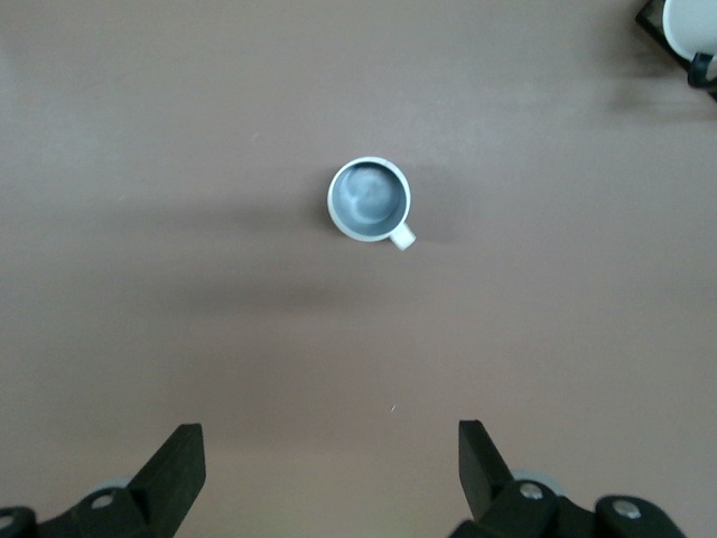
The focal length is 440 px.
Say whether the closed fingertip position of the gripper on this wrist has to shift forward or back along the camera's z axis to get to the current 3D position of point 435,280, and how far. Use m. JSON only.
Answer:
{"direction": "forward", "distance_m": 0.384}

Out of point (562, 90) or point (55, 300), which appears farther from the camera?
point (55, 300)

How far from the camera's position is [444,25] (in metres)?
0.477

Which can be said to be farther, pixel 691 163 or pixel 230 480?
pixel 230 480

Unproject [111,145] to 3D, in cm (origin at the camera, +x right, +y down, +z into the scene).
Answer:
(-30.2, -15.2, 52.0)

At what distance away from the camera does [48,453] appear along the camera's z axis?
62.9cm

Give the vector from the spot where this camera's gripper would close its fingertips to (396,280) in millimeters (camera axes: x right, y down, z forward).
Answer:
(55, -47, 386)

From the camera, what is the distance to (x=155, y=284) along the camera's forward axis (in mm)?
561

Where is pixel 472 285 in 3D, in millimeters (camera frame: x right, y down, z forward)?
(140, 18, 548)

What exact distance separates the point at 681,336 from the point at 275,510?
61.3 cm

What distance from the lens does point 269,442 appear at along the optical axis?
612 mm

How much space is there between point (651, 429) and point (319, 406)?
0.456 metres

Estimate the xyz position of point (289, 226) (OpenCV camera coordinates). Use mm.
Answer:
(-89, -54, 538)

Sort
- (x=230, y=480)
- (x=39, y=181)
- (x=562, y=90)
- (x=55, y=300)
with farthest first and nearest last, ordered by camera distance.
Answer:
1. (x=230, y=480)
2. (x=55, y=300)
3. (x=39, y=181)
4. (x=562, y=90)

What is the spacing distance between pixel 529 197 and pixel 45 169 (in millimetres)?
593

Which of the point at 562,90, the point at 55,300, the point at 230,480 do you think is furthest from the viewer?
the point at 230,480

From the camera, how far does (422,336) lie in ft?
1.858

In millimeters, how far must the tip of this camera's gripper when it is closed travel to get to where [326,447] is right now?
488

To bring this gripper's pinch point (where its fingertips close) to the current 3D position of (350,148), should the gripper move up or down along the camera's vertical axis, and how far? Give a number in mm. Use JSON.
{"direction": "up", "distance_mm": 204}

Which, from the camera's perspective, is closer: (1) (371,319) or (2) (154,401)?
(1) (371,319)

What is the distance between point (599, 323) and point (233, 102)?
53.0cm

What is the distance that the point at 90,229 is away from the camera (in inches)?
21.50

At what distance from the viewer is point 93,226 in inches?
21.48

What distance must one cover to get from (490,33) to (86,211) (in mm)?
527

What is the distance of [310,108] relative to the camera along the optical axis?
0.503m

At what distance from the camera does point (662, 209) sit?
1.697 ft

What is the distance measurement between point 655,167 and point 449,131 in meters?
0.247
